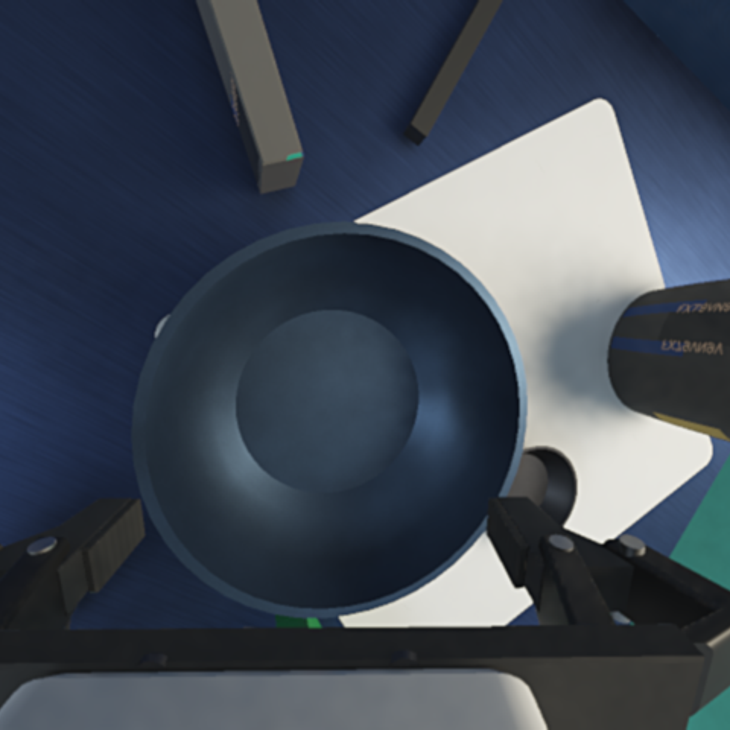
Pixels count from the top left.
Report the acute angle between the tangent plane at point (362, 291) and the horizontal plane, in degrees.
44°.
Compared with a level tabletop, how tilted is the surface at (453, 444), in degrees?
53°.
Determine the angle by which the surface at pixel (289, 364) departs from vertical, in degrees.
90°.
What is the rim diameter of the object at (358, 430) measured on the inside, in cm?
14.5 centimetres.
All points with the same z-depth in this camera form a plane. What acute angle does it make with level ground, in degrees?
18°.
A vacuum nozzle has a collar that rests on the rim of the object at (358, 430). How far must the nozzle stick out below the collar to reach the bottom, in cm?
4.7 centimetres.
